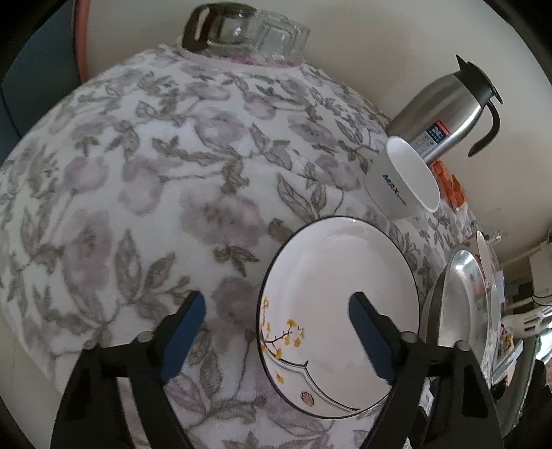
Q: For this image, is the camera closer to the spot at pixel [208, 366] or not, when compared with the spot at pixel [327, 312]?
A: yes
Q: Which is the far one, the spot at pixel [315, 282] or the spot at pixel [134, 280]?
A: The spot at pixel [315, 282] is further away.
Q: How far back from the lens is the spot at pixel [232, 365]?
A: Looks like 138 mm.
Q: Work out how far the spot at pixel [373, 165] is from the camera's viewpoint.
A: Around 237 mm.
Q: What distance separates the spot at pixel [133, 275] from the camera?
A: I'd estimate 135 mm.
